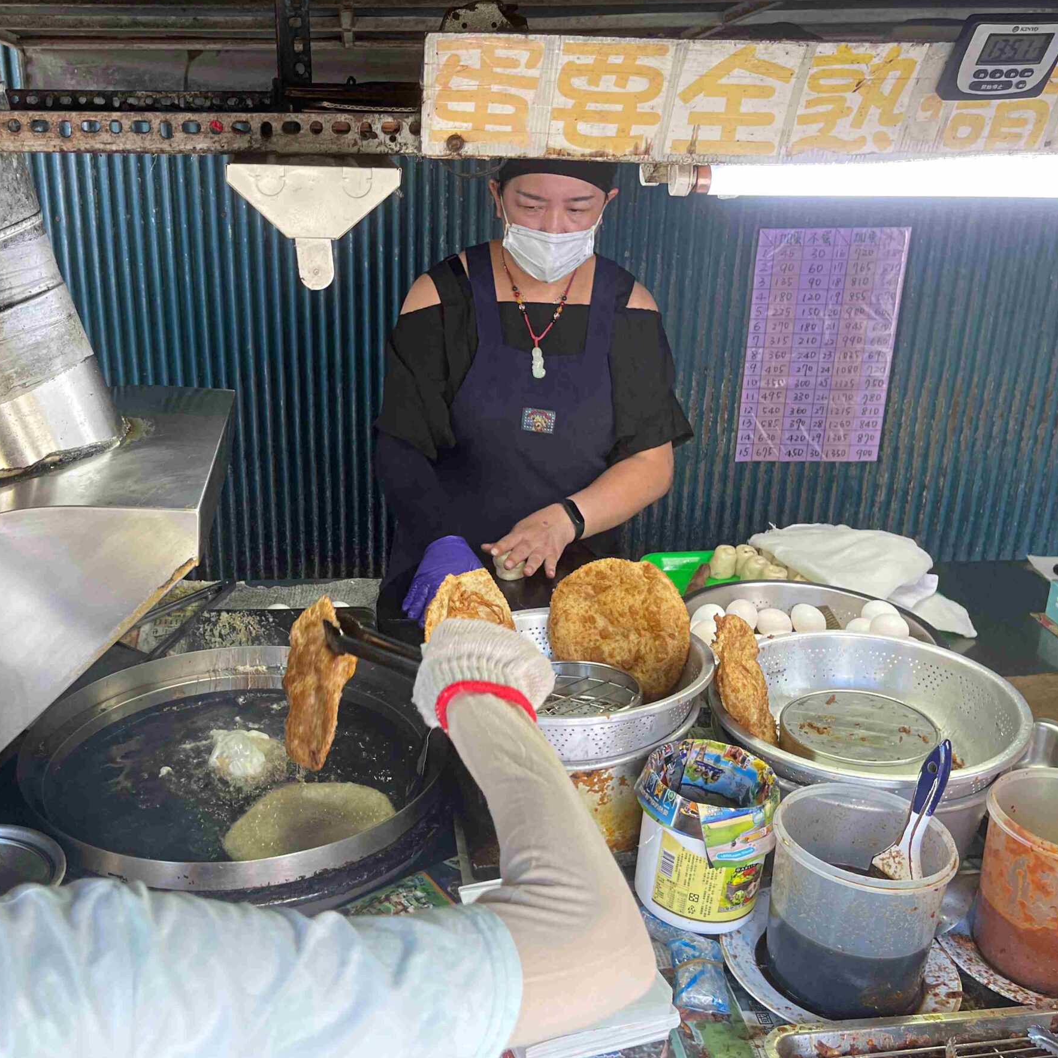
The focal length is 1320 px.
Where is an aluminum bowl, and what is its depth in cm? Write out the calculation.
Position in the image: (898, 678)
Edge pixels: (715, 690), (1030, 727)
Apparent size = √((1030 − 715)² + (727 − 690)²) = 317 px
True size ≈ 32.3 cm
Distance from the camera = focal length × true size / apparent size = 1320 × 32.3 / 317 = 134.5 cm
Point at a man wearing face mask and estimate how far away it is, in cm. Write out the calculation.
Position in the image: (524, 393)
Edge pixels: (423, 618), (589, 163)
Apparent size = √((589 − 423)² + (618 − 163)²) = 484 px
True size ≈ 71.0 cm
Distance from the camera = focal length × true size / apparent size = 1320 × 71.0 / 484 = 193.6 cm
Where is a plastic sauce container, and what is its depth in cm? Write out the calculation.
Position in the image: (851, 908)
Edge pixels: (845, 785), (857, 1015)
Apparent size = √((857 − 845)² + (1015 − 785)²) = 230 px
True size ≈ 18.4 cm
Distance from the camera = focal length × true size / apparent size = 1320 × 18.4 / 230 = 105.6 cm
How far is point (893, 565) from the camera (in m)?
2.064
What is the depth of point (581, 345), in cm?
192.7
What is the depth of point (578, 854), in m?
0.864
